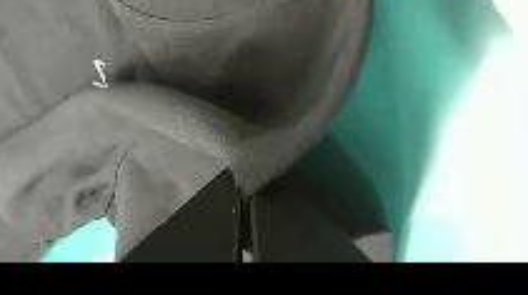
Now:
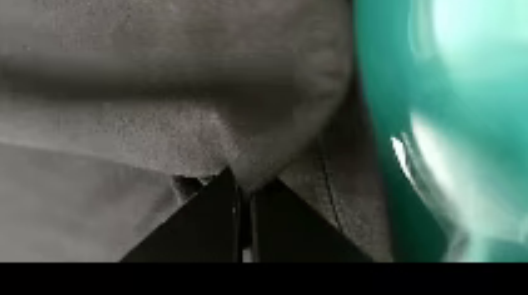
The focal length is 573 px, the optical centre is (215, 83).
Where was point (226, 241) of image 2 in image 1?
on the gripper
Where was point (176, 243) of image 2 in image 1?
on the gripper
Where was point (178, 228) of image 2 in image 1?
on the gripper
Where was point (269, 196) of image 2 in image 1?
on the gripper
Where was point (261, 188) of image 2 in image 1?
on the gripper
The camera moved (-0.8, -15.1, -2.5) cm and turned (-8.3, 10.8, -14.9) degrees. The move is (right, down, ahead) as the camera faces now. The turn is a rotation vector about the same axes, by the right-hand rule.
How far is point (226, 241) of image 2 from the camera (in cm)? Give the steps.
Match in image 1: it moves with the camera, so can't triangulate
Estimated depth ≈ 12.2 cm
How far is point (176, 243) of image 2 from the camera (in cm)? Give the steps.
Match in image 1: it moves with the camera, so can't triangulate
Estimated depth ≈ 11.3 cm
